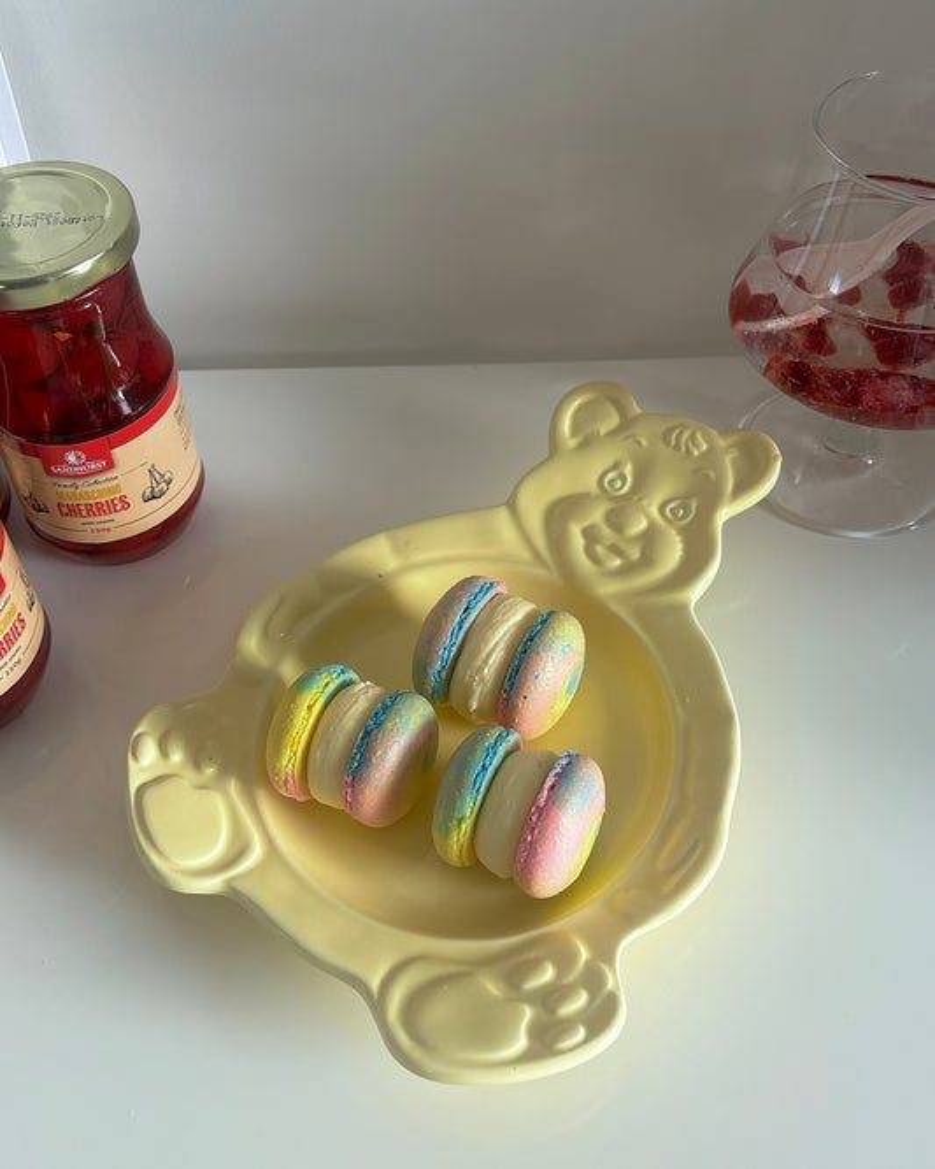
Tell me the distance from the camera to the rainbow macaron seen at x=518, y=811.
about 0.571 m
At what distance from the camera does the yellow bear-shaped plate appear?
about 0.647 m
Quick check: how far is the yellow macaron shell seen at x=300, y=725 from the rainbow macaron seen at x=518, y=811?
about 0.078 m
I'd like the distance from the camera to the pink macaron shell seen at x=560, y=827.
about 0.564 m
From this vantage point, how far off is the yellow macaron shell seen at x=300, y=725?
about 0.593 m
